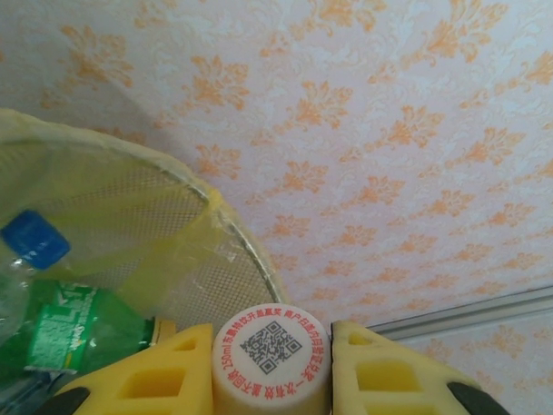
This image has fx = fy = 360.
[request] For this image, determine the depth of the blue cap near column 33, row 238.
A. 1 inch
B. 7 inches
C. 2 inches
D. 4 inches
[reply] B
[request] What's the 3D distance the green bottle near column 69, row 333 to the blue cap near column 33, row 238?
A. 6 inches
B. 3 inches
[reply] B
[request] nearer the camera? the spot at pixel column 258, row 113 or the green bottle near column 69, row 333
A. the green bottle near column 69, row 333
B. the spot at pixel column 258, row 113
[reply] A
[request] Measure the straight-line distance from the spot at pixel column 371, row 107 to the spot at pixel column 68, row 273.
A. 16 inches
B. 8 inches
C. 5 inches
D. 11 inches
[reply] D
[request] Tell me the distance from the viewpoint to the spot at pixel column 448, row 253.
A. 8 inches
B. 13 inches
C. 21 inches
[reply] C
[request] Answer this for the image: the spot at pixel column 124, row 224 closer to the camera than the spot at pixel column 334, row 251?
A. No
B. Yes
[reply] B
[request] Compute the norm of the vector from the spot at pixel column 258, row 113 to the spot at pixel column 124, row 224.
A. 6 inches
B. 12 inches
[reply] A
